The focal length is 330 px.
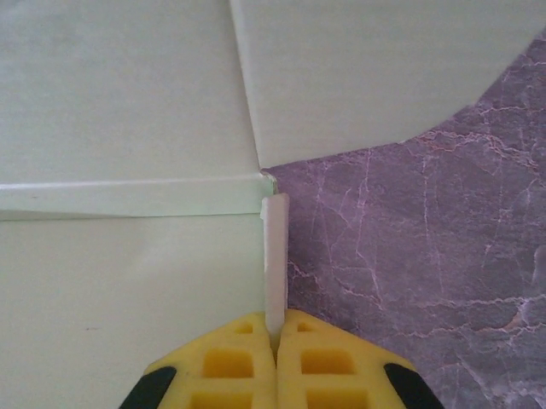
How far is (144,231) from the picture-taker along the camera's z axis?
126mm

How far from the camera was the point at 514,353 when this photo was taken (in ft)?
0.385

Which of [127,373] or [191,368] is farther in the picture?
[127,373]

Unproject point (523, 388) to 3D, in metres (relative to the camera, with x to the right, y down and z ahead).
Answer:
(0.086, 0.065, 0.116)

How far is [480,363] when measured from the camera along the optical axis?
0.117m

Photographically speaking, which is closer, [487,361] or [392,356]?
[392,356]

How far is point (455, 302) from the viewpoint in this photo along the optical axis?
120 millimetres

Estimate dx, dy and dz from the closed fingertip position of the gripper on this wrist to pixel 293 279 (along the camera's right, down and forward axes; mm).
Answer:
(6, -7, 28)

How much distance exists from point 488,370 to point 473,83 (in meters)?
0.105

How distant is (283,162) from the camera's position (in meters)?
0.128

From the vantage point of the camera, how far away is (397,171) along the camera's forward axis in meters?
0.128

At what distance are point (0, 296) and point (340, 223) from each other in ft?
0.421

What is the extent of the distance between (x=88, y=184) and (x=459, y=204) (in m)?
0.138

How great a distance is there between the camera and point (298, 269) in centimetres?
12.2

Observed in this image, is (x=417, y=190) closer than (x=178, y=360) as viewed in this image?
No

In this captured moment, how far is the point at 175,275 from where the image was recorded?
121 millimetres

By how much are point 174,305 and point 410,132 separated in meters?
0.110

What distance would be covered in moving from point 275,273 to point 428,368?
0.239 ft

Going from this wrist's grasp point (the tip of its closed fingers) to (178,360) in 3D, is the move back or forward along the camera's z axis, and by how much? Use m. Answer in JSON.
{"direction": "back", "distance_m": 0.027}

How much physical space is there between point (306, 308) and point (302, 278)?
0.011 meters

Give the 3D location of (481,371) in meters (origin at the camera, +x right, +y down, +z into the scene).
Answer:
(0.072, 0.060, 0.117)

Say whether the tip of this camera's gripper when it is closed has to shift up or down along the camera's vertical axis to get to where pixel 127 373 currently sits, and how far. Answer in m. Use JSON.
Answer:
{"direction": "down", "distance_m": 0.025}

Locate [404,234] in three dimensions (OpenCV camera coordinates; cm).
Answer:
(4.8, 1.2, 12.4)

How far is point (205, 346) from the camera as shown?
0.072 m

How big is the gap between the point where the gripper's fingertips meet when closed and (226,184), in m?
0.053
